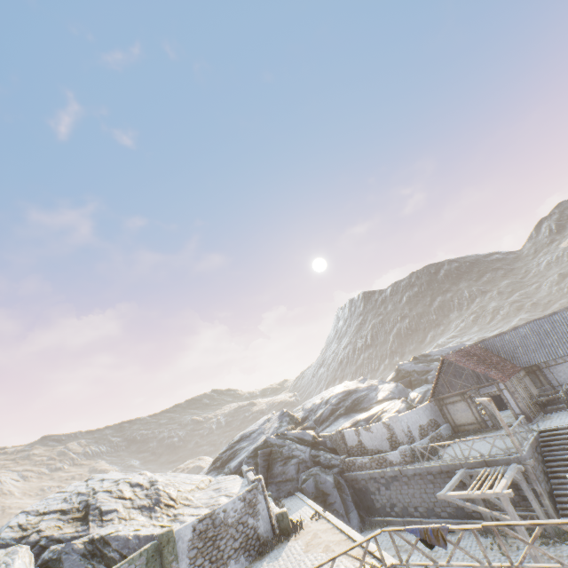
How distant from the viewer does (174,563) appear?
12422 mm

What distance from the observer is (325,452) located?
2656 centimetres

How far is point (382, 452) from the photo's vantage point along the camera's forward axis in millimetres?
22797

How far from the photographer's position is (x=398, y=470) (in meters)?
20.4

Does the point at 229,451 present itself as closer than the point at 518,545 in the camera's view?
No

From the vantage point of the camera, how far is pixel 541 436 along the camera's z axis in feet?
57.3

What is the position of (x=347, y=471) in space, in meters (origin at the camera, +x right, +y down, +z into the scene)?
(5.41, 16.00, 24.20)

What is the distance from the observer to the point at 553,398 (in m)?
21.7

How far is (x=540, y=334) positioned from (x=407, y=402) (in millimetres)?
13001

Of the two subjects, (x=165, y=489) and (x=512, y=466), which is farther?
(x=165, y=489)

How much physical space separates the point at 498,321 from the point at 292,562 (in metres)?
82.9

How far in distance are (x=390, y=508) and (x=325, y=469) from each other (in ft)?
19.0

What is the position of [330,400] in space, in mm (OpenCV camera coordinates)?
(6316, 15821, 38500)

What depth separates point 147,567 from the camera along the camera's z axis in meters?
11.9

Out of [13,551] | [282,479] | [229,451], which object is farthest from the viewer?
[229,451]

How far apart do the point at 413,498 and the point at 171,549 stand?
15810mm

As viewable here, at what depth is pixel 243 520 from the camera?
50.7 feet

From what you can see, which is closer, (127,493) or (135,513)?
(135,513)

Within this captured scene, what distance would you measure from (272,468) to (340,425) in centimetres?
931

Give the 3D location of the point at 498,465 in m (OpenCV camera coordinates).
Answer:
(12.07, 10.22, 15.99)

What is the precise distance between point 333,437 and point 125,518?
17.6 m

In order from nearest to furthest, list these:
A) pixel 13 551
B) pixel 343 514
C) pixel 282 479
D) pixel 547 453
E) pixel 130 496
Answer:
1. pixel 13 551
2. pixel 547 453
3. pixel 130 496
4. pixel 343 514
5. pixel 282 479

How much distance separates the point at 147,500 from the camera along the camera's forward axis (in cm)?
1966
